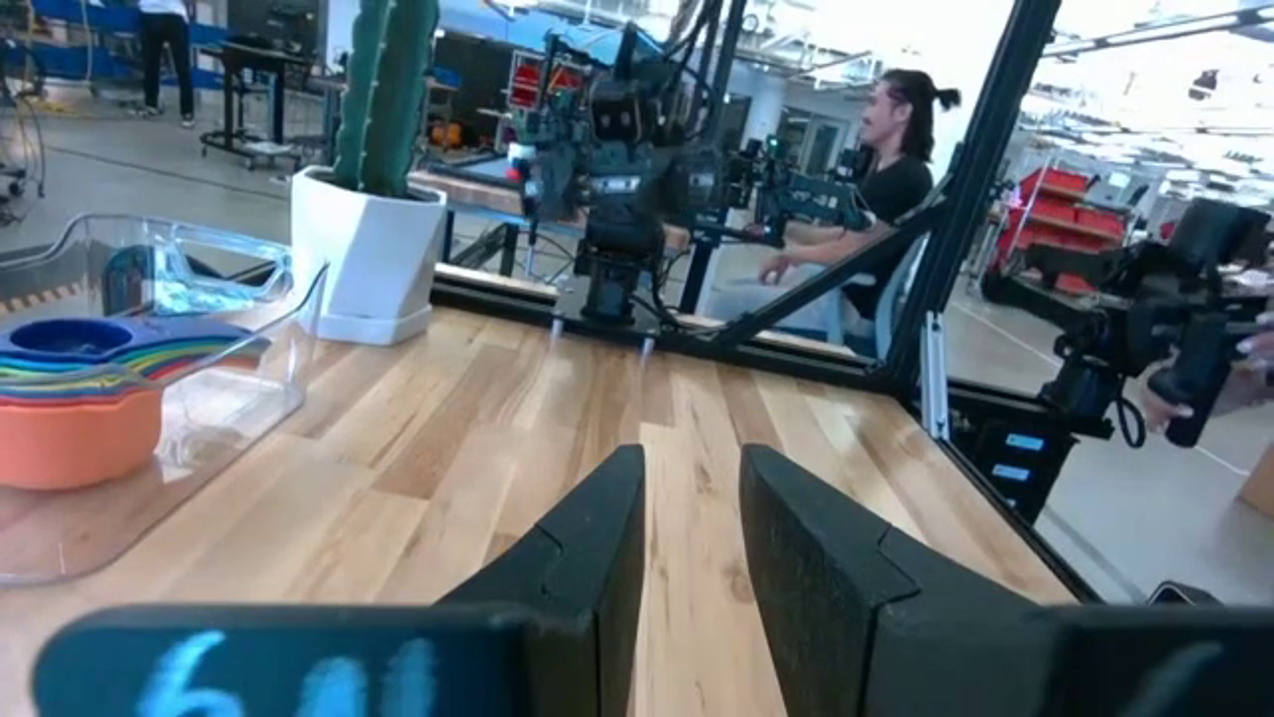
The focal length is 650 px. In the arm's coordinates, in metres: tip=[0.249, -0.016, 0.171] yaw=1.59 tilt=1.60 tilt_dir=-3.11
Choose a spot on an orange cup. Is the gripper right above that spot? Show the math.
Orange cup: pixel (72, 447)
Going straight down, the gripper lands: below the picture
Gap right in the picture ≈ -0.280 m
Gap up in the picture ≈ 0.198 m
Picture right, in the arm's axes = (cos(yaw), sin(yaw)) = (cos(1.59), sin(1.59)) = (-0.019, 1.000)
Picture up, in the arm's axes = (-sin(yaw), cos(yaw)) = (-1.000, -0.019)
Move = gap right × picture right + gap up × picture up = -0.280 × (-0.019, 1.000) + 0.198 × (-1.000, -0.019) = (-0.193, -0.284) m
New position = tip + move = (0.249, -0.016) + (-0.193, -0.284) = (0.056, -0.300) m
Distance to move = √((-0.193)² + (-0.284)²) = 0.343 m
Lined up (within 0.02 m)? 0.343 ≥ 0.02, so no
